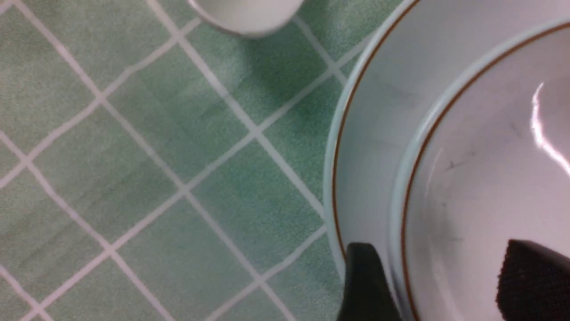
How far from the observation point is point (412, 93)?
0.148 m

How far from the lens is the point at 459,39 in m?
0.146

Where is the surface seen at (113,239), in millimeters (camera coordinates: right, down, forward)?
(-72, 29, 163)

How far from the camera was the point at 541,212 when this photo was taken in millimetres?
156

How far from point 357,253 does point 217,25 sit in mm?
82

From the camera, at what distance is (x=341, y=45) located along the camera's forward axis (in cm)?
15.5

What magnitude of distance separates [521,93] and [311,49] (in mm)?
80

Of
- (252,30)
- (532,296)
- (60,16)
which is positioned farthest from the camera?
(60,16)

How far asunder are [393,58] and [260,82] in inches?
1.99

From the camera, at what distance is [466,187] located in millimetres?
155

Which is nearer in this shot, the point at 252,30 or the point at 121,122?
the point at 252,30

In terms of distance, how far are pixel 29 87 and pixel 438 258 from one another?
172 mm

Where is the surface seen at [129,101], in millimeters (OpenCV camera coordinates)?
(-63, -26, 157)

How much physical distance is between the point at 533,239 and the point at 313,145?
93 mm

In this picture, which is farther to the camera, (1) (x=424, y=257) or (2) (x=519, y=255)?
(1) (x=424, y=257)

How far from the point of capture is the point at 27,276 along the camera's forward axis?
16.4cm

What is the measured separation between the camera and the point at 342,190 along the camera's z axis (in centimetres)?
14.4

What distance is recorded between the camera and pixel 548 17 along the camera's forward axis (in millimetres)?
147

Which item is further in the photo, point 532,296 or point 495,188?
point 495,188

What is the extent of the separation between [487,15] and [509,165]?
2.19 inches

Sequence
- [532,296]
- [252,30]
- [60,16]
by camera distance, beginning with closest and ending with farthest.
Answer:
1. [532,296]
2. [252,30]
3. [60,16]

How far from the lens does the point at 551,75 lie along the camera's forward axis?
15.0 centimetres

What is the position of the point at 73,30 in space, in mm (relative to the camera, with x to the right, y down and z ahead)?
(-84, -53, 155)
